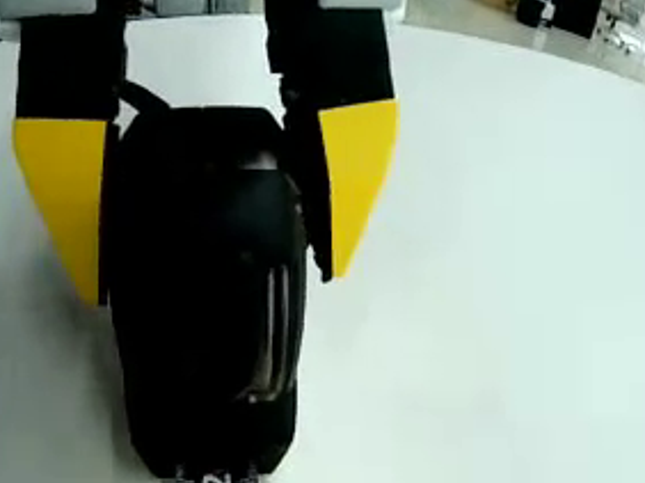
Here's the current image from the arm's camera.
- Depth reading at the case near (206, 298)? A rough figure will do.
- 10 centimetres
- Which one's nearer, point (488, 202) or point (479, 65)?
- Point (488, 202)
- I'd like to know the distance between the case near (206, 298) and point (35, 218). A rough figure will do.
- 15 centimetres
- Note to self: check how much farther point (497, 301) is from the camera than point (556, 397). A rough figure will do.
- 3 centimetres
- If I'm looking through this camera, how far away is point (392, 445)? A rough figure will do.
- 15 centimetres
